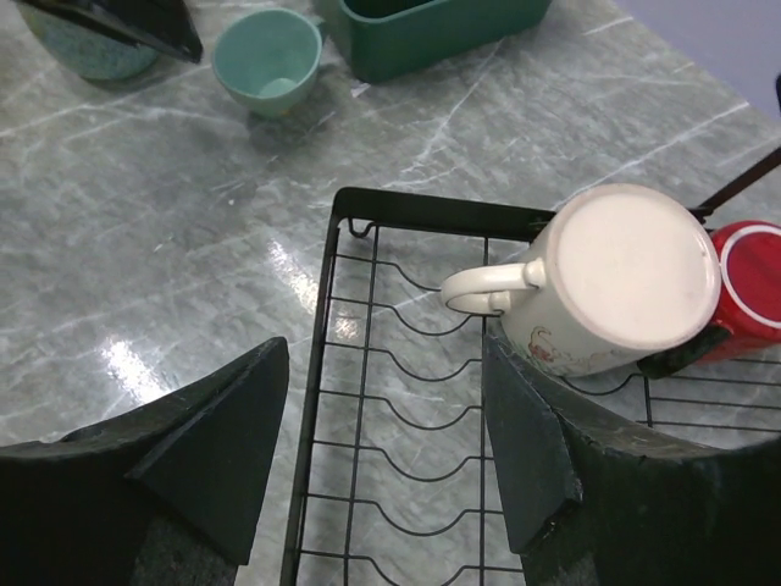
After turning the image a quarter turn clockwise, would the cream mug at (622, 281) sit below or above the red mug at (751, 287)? above
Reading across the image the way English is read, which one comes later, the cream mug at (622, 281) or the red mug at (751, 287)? the red mug
